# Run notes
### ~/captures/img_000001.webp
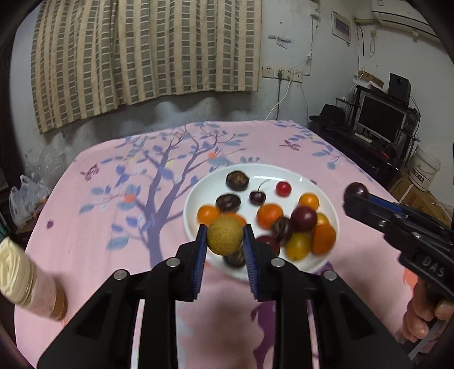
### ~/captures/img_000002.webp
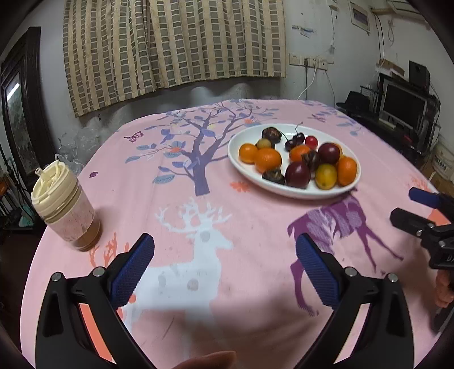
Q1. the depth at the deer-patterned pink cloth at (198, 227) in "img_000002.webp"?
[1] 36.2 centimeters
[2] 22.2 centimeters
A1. 2

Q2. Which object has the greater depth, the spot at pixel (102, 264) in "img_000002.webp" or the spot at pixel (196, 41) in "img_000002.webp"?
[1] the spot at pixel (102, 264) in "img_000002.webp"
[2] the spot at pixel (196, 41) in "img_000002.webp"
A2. 2

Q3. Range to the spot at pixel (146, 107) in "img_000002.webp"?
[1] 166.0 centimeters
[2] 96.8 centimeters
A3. 2

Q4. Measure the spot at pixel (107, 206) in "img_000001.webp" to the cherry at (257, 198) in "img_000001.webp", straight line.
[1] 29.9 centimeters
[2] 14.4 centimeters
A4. 1

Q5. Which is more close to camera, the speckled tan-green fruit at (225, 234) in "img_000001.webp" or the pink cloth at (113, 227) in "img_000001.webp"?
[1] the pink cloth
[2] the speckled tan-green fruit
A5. 2

